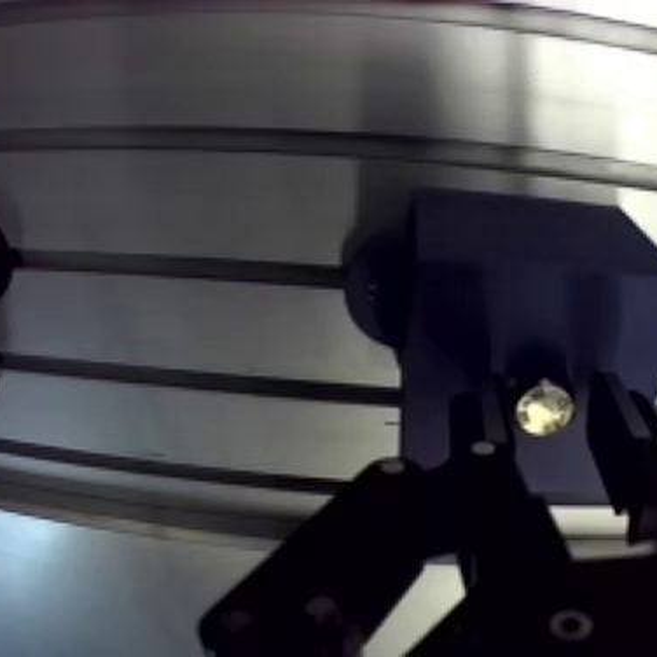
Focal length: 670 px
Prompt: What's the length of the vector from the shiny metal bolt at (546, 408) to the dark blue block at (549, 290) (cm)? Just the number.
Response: 3.2

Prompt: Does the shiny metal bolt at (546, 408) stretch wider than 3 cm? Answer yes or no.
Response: no

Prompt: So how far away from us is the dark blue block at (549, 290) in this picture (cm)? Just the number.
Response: 16.9

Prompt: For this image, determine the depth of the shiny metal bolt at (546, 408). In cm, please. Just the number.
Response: 17.7

